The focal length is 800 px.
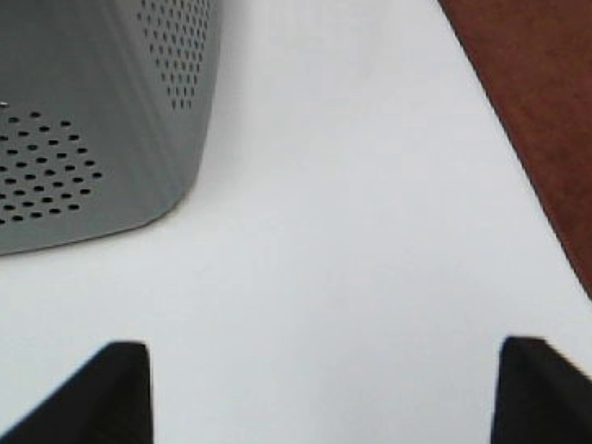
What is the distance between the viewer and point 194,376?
41.3 cm

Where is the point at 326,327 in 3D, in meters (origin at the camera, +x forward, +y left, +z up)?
(0.415, -0.016, -0.054)

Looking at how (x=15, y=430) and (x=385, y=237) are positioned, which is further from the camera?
(x=385, y=237)

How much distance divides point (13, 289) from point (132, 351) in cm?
38.1

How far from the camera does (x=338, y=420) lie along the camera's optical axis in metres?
0.385

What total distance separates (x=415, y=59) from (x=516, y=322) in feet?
0.657

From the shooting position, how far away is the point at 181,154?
18.10 inches

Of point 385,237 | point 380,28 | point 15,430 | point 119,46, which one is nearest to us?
point 15,430

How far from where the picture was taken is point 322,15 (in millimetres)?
563

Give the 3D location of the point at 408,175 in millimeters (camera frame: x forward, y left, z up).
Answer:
(464, -65, 27)

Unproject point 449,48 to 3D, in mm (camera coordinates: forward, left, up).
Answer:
(520, -100, 114)

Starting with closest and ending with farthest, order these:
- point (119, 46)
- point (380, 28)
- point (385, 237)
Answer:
point (119, 46) < point (385, 237) < point (380, 28)

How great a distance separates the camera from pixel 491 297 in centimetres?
40.8

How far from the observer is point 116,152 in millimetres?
417

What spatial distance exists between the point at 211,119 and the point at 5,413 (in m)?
0.212

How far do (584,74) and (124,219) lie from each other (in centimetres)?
28.8

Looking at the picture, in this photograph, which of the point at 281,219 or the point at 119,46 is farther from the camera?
the point at 281,219

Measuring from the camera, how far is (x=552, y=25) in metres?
0.513

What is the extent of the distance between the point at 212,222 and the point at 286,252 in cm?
5.1

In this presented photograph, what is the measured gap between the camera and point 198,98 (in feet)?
1.630

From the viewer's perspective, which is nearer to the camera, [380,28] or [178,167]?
[178,167]

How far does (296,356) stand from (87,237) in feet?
0.490

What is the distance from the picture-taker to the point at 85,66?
1.212ft
